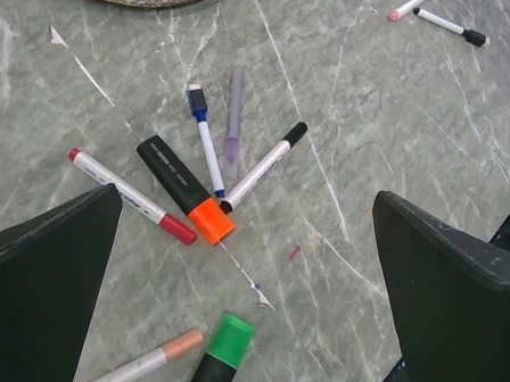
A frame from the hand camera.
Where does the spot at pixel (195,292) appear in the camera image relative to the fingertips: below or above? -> below
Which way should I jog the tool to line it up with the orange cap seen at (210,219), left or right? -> left
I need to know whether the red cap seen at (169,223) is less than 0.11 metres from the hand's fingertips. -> no
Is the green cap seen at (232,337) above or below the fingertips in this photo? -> below
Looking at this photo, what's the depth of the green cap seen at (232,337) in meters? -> 0.338
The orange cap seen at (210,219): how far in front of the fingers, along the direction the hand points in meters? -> 0.105
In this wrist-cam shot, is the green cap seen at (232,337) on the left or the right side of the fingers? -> left
